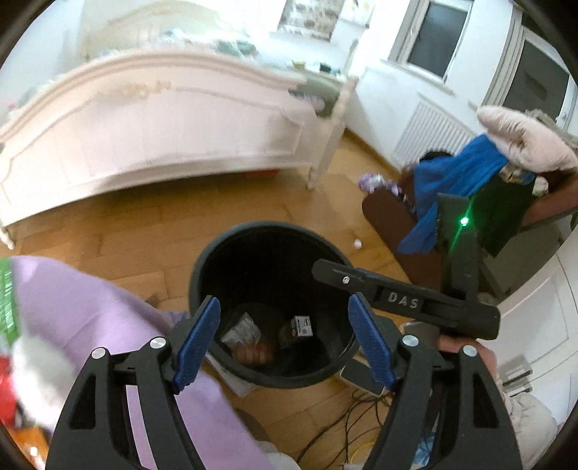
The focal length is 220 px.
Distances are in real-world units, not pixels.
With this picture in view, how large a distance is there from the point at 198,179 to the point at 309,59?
1901 millimetres

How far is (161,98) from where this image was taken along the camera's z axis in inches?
22.28

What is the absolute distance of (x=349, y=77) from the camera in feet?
2.585

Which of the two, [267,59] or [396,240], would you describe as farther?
[267,59]

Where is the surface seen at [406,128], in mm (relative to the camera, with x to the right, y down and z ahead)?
(987, -907, 1436)

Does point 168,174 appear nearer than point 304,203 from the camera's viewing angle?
Yes

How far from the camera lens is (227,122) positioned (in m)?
0.768

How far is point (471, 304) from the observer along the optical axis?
0.112 metres

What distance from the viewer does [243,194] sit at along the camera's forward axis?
110.5cm

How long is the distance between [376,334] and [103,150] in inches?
37.69

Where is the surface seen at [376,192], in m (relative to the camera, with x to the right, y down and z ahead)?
(0.499, -0.262, 1.114)

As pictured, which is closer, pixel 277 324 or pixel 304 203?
pixel 277 324

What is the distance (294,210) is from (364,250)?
0.409 m

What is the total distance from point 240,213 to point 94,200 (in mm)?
815

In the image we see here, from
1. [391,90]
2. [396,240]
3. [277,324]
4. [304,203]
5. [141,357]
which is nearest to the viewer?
[141,357]

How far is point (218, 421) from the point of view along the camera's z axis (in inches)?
4.35

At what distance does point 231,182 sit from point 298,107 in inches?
20.95

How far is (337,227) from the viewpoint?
3.695ft

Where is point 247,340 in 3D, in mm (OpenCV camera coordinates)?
(-84, 229, 477)

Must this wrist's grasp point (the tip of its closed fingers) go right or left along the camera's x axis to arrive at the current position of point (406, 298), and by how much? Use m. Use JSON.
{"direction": "right", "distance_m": 0.083}

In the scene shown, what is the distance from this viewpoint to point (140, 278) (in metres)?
0.692

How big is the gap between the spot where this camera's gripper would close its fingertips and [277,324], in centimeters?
44.7

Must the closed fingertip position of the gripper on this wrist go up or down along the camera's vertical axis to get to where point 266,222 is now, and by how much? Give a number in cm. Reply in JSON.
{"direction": "up", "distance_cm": 6.9}

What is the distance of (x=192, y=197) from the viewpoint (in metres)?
1.008

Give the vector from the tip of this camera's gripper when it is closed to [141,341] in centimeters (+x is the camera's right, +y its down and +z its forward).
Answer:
(-10.7, 4.1, 0.0)

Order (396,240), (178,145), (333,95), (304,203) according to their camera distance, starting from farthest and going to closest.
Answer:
(304,203) > (396,240) > (333,95) > (178,145)

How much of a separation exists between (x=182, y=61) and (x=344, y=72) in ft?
6.824
